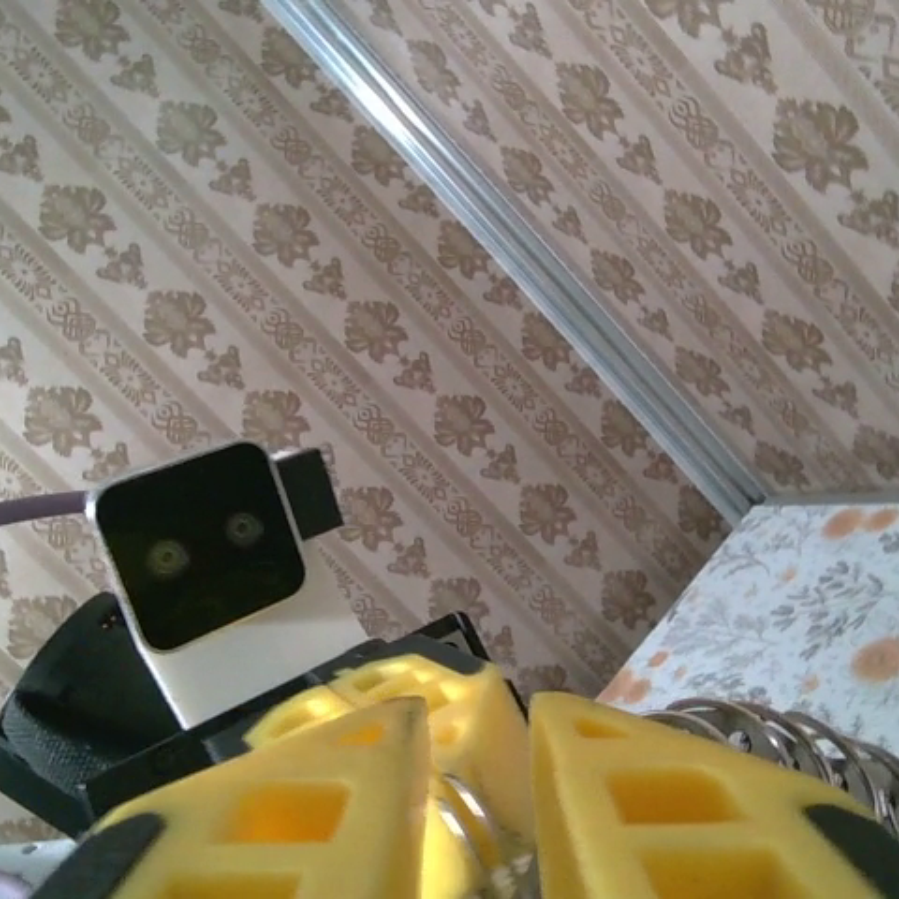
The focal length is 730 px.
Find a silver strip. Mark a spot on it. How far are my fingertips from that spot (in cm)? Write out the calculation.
Where the fingertips would meet: pixel (479, 727), depth ~ 9.3 cm
Silver strip: pixel (317, 27), depth ~ 75.8 cm
Ahead = object depth - fingertip depth = 75.8 - 9.3 = 66.5 cm
Right of the fingertips ~ -16.1 cm
Down from the fingertips ~ -47.6 cm
Distance = sqrt(ahead**2 + right**2 + down**2) = sqrt(66.5**2 + (-16.1)**2 + (-47.6)**2) = 83.3 cm
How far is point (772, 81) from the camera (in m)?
0.474
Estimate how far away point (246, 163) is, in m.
0.752
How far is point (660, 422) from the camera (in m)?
0.840
